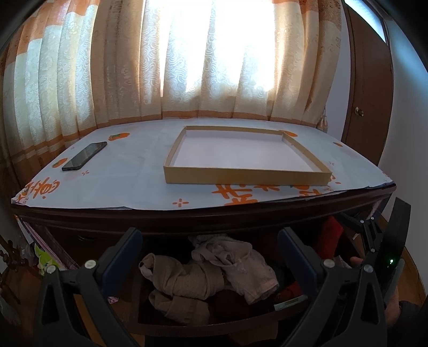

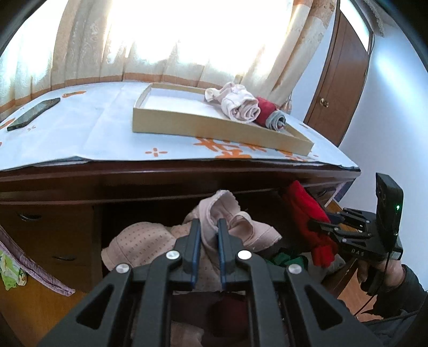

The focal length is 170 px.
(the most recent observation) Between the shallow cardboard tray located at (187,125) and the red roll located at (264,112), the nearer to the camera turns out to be the shallow cardboard tray.
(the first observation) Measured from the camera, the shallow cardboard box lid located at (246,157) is 33.7 centimetres away.
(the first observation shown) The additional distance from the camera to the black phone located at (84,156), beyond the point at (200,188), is 9.0 centimetres.
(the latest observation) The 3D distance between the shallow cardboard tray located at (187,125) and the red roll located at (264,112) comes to 20.0 centimetres.
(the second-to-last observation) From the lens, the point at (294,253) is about 7.7 centimetres away.
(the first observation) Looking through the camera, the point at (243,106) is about 65.4 centimetres away.
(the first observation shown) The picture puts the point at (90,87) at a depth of 48.4 centimetres.
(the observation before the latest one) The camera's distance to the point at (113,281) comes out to 6.0 centimetres.
